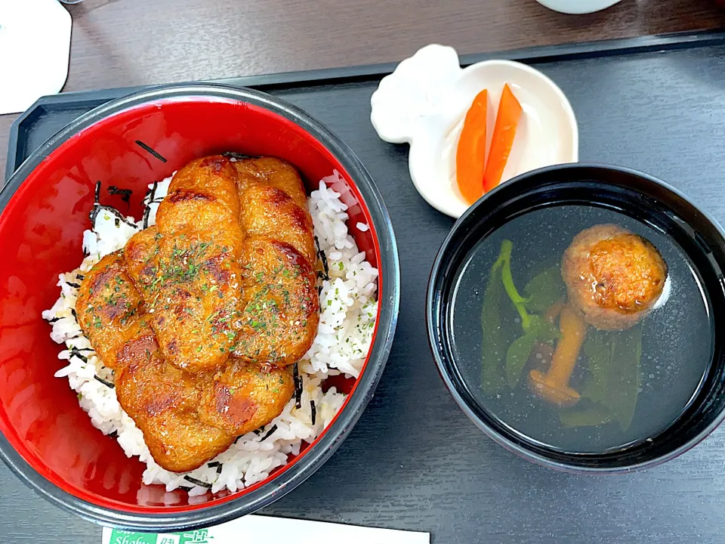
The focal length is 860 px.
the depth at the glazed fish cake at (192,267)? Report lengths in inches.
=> The depth is 12.6 inches.
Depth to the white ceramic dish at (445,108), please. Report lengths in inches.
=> Its depth is about 14.6 inches.
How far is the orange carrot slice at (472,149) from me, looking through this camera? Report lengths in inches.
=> About 14.2 inches from the camera.
